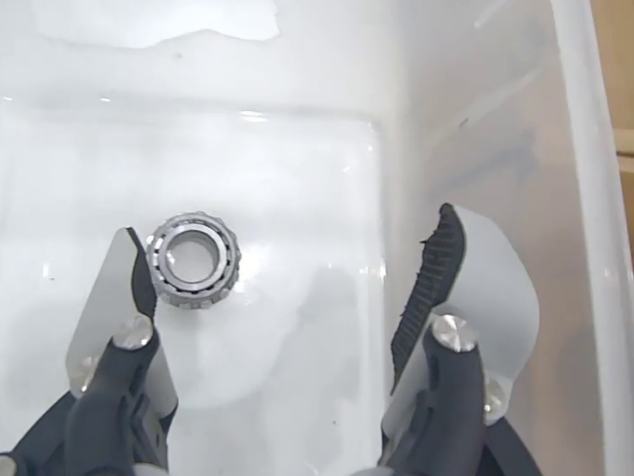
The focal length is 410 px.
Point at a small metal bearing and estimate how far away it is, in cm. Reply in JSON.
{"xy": [193, 250], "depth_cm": 16.6}
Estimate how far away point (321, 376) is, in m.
0.168
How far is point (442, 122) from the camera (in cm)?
14.7
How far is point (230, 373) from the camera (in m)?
0.164
